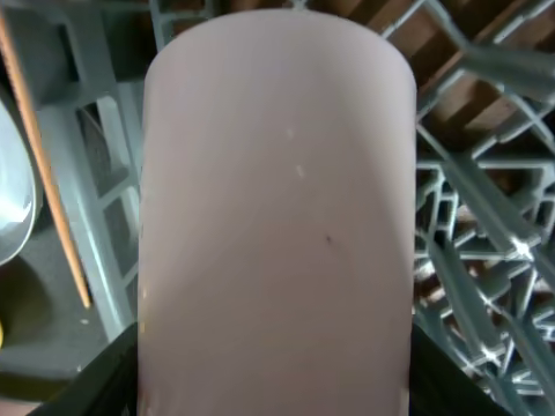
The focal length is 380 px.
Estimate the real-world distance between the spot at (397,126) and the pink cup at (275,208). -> Roughly 1.2 inches in a straight line.
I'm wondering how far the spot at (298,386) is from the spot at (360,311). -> Approximately 0.6 inches.
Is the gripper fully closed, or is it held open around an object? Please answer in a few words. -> Open around an object
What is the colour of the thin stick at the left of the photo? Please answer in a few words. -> Orange-brown
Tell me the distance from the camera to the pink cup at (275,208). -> It's roughly 2.5 inches from the lens.
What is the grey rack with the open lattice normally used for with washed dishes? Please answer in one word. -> Drying
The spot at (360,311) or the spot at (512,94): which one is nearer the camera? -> Pretty sure it's the spot at (360,311).
